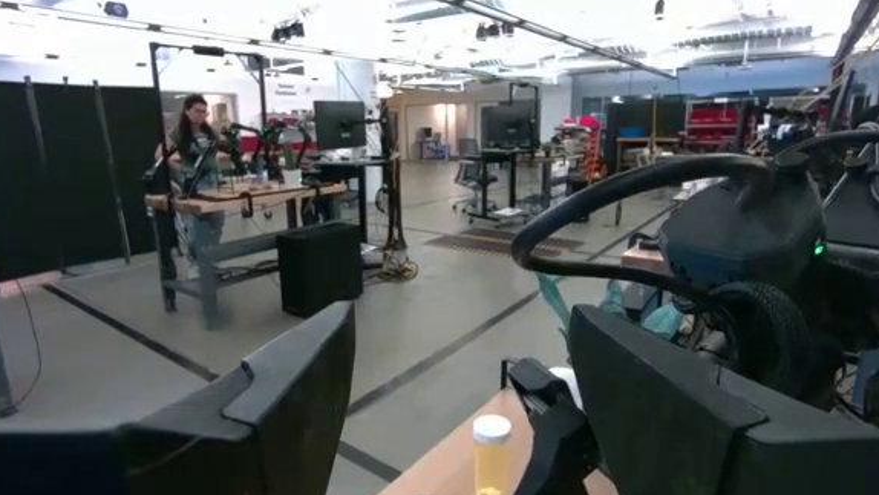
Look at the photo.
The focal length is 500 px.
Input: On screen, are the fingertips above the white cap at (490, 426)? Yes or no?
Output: Yes
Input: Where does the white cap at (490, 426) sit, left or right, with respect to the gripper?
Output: Right
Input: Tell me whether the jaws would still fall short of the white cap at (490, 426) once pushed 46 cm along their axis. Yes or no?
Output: No
